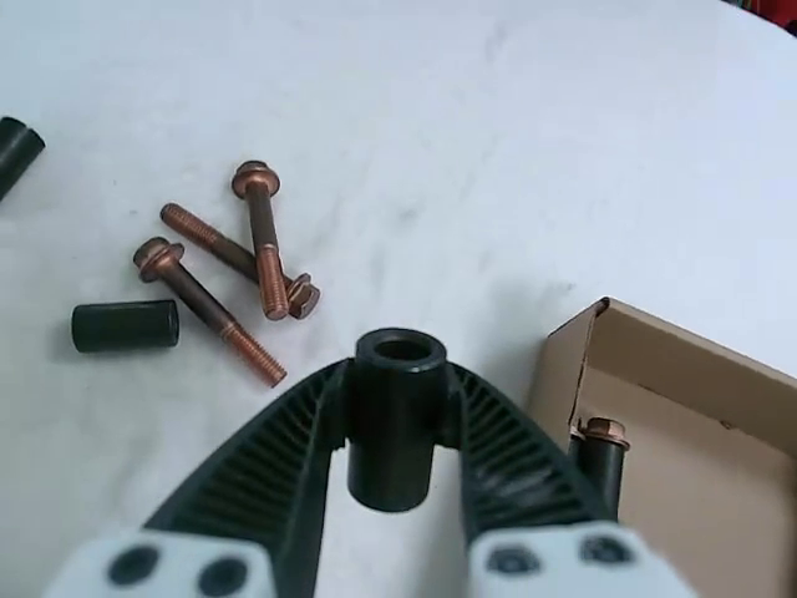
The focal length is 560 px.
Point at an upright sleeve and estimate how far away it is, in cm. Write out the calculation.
Pixel: (396, 430)
Endpoints: (399, 511), (406, 330)
Size in the image = sqrt((406 - 399)**2 + (511 - 330)**2) = 181 px
Real size ~ 4.2 cm
Depth = focal length * real size / size in the image = 560 * 4.2 / 181 = 13.0 cm
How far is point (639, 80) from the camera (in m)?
0.363
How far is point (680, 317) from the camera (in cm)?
30.0
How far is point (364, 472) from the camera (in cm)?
12.7
